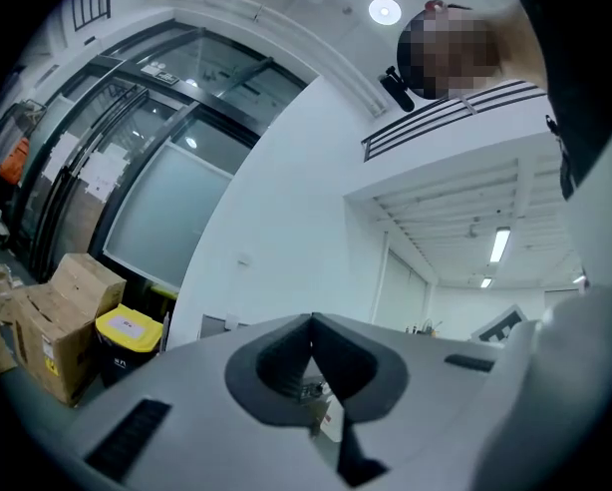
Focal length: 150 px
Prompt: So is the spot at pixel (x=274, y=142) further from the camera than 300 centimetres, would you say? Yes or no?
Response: no

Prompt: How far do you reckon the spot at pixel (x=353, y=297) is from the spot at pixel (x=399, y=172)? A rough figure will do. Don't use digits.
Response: one hundred fifty-five centimetres

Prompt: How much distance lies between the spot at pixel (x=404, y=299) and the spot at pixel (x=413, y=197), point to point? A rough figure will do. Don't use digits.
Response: two hundred sixty centimetres

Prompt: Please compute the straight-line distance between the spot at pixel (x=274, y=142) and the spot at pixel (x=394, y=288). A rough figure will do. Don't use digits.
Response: three hundred twenty-seven centimetres

